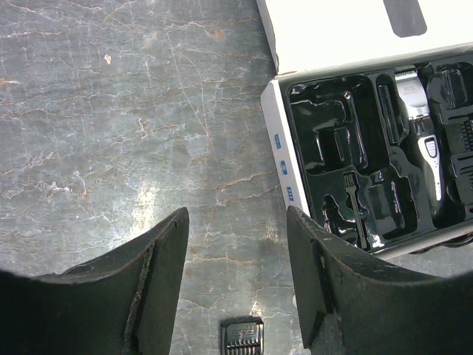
<question>Please report the distance between the fingertips and the white lid. In centimeters, please. Roughly is fine. Return JSON.</question>
<answer>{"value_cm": 23}</answer>
<question>how far the black-and-silver clipper from gripper fingers
In centimeters, please. Roughly is fine. Return JSON.</question>
<answer>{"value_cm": 28}</answer>
